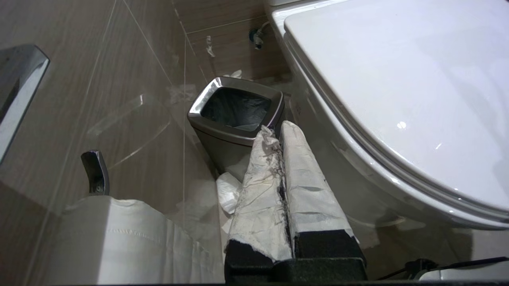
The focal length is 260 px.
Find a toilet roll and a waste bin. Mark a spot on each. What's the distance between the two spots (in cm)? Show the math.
Toilet roll: at (121, 245), depth ≈ 17.1 cm
Waste bin: at (237, 105), depth ≈ 75.0 cm
Offset in the image plane ≈ 19.4 cm
Depth offset = 75.0 - 17.1 = 57.9 cm
Total distance = √(offset in the image plane² + depth offset²) = √(19.4² + 57.9²) = 61.1 cm
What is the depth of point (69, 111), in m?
0.286
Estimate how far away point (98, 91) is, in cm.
34.6
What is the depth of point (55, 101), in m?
0.268
